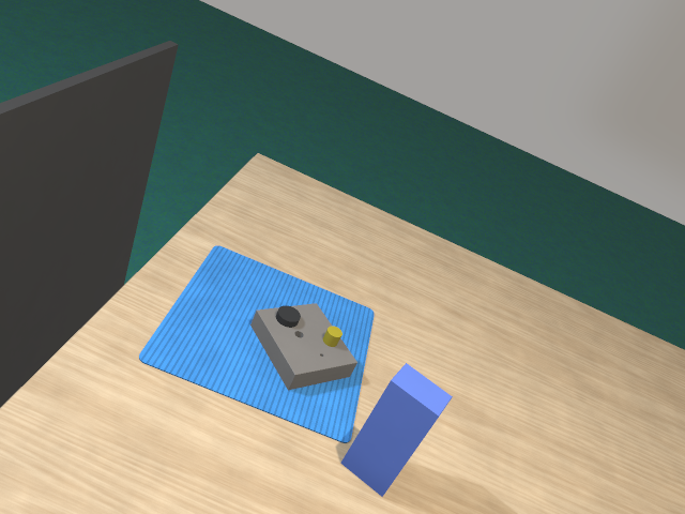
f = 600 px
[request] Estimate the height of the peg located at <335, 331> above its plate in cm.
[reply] 2.0
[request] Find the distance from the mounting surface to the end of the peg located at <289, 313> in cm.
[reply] 1.1
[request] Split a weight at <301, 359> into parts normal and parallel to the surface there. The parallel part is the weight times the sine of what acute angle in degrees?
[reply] 0
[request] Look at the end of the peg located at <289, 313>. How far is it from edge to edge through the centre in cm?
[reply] 3.5
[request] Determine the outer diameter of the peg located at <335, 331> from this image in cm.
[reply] 2.3
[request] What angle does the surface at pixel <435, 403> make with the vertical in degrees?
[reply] 90
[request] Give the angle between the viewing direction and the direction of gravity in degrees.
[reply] 58
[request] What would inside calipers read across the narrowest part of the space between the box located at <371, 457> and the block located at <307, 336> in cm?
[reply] 10.4
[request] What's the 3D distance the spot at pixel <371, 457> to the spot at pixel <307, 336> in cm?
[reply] 21.2
